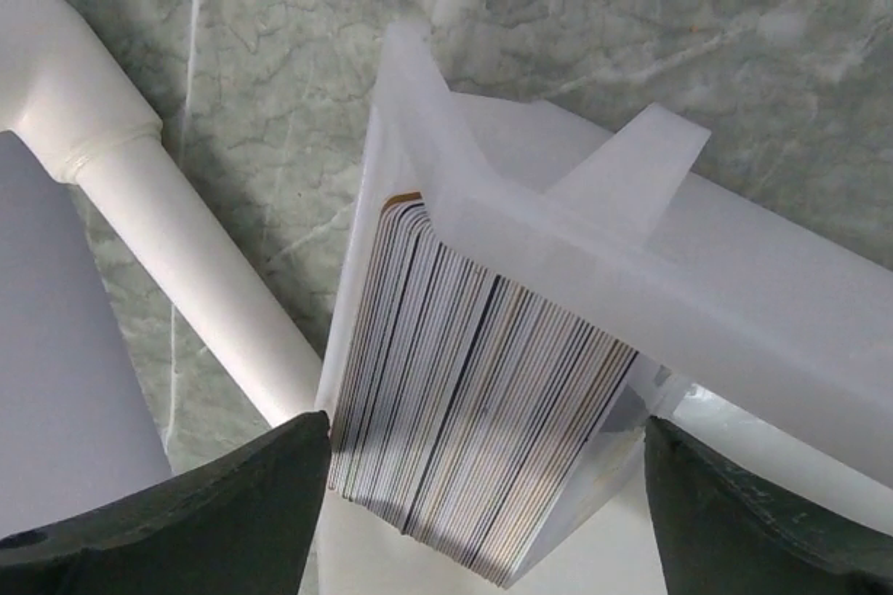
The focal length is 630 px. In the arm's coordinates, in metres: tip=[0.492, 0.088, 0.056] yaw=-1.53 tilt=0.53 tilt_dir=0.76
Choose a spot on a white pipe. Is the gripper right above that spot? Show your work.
White pipe: pixel (133, 182)
Spot straight below the gripper: (484, 426)
Offset right in the image: about -0.115 m
Offset up in the image: about 0.044 m
Image right, in the arm's axes = (cos(yaw), sin(yaw)) = (cos(-1.53), sin(-1.53)) = (0.041, -0.999)
Image up, in the arm's axes = (-sin(yaw), cos(yaw)) = (0.999, 0.041)
Move = offset right * image right + offset up * image up = -0.115 * (0.041, -0.999) + 0.044 * (0.999, 0.041) = (0.039, 0.117) m
Target = tip + move = (0.492, 0.088) + (0.039, 0.117) = (0.531, 0.205) m
Distance to move = sqrt(0.039^2 + 0.117^2) = 0.123 m
Lined up (within 0.02 m)? 0.123 >= 0.02, so no
